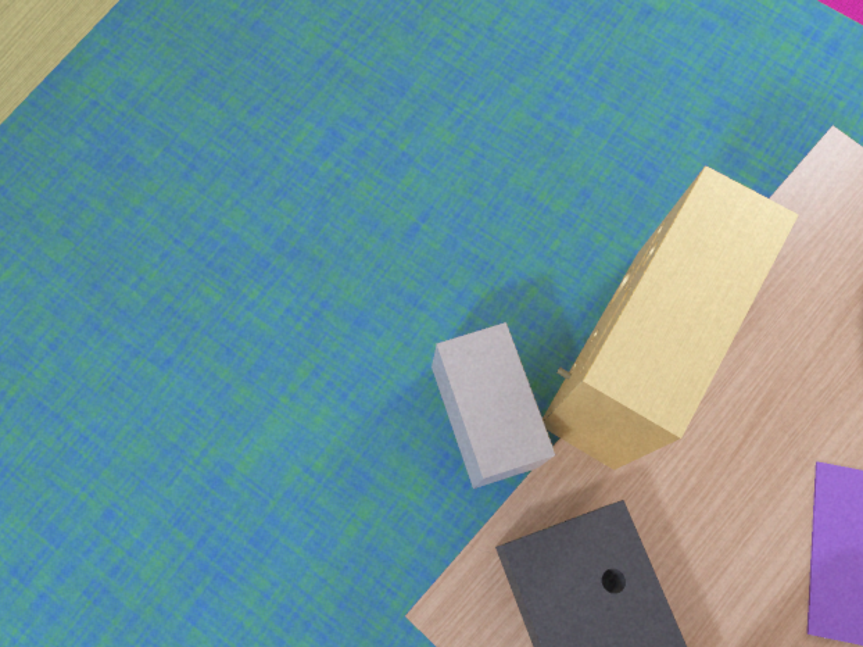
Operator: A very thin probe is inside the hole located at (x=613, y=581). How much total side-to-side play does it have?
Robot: 14 mm
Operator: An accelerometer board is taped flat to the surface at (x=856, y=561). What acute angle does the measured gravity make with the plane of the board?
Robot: 90 degrees
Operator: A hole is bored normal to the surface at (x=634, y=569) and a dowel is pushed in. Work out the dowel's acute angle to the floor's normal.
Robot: 0 degrees
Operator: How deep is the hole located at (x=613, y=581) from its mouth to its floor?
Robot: 21 mm
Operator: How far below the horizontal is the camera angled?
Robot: 73 degrees
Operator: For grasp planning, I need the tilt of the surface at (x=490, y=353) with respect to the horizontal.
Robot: 0 degrees
